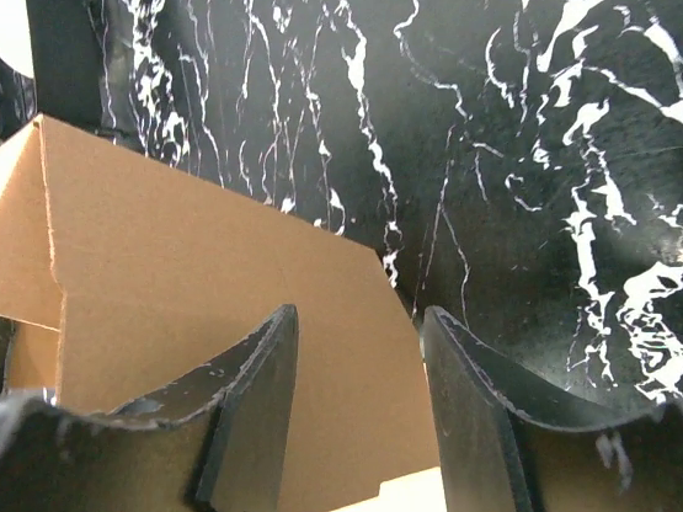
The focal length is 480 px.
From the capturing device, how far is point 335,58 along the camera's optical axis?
29.5 cm

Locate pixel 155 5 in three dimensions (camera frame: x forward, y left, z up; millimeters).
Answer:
(415, 159, 215)

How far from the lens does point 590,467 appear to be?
1.81 inches

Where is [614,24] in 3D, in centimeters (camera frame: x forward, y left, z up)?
(20.0, -11.8, 10.0)

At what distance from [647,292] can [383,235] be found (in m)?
0.14

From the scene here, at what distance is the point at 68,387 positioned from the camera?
11.2 centimetres

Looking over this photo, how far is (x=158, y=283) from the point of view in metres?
0.15

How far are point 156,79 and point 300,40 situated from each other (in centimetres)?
16.7

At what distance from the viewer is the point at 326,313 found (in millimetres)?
211

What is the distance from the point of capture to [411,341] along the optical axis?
0.841ft

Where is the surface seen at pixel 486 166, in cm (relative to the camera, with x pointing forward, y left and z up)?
(23.8, -7.3, 4.5)

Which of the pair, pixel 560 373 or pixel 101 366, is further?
pixel 560 373

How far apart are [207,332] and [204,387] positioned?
2.75 inches

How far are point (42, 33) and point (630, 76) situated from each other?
0.44m

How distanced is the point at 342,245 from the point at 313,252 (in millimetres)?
31

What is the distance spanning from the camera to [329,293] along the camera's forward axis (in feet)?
0.72

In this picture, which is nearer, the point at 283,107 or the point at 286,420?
the point at 286,420

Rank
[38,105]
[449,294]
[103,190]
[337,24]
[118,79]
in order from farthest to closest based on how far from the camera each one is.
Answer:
1. [118,79]
2. [38,105]
3. [337,24]
4. [449,294]
5. [103,190]

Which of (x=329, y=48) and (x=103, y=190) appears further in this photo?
(x=329, y=48)

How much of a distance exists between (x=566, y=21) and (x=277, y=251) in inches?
6.58

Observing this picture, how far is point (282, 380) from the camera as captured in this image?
0.396ft

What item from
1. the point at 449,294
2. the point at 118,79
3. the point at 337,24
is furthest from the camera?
the point at 118,79

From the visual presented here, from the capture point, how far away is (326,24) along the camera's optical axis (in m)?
0.30
